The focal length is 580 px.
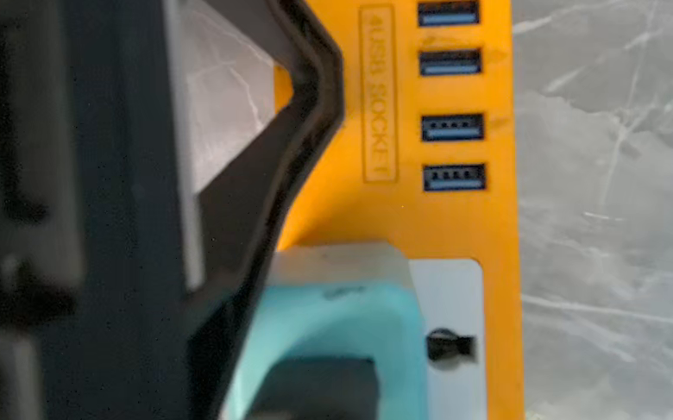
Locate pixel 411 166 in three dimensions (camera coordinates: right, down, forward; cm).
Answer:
(1.5, -0.9, 11.6)

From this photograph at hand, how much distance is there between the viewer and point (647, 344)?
0.144 metres

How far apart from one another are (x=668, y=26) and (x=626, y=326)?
70 mm

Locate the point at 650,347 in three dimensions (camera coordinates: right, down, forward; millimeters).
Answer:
(77, 31, 144)

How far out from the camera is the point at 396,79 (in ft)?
0.379

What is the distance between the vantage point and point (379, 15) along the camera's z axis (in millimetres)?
115

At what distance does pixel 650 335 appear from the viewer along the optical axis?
144 millimetres

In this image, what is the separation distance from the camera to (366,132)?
0.116m

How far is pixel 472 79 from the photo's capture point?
114 millimetres

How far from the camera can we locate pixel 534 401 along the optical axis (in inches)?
5.81

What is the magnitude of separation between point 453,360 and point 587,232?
0.174ft

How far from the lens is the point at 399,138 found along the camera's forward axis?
0.116m

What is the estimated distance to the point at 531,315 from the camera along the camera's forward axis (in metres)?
0.146

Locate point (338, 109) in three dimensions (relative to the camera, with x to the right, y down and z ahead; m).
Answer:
(0.000, -0.019, 0.114)
